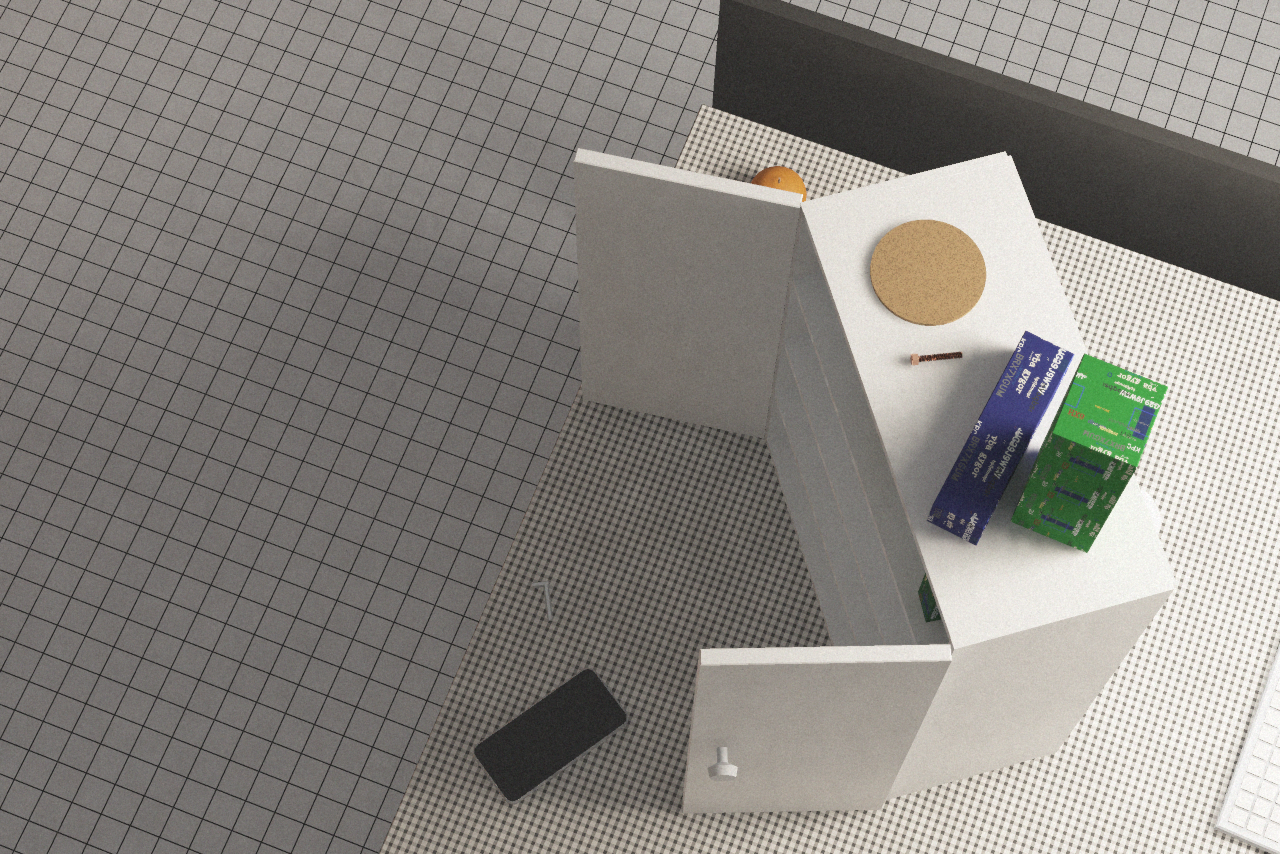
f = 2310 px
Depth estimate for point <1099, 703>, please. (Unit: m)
2.43
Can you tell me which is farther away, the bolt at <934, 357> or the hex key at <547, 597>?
hex key
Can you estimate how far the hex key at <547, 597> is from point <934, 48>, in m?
1.34
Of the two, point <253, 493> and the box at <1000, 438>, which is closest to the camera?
box at <1000, 438>
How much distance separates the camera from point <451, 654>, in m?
3.09
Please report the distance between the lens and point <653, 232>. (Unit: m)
2.13
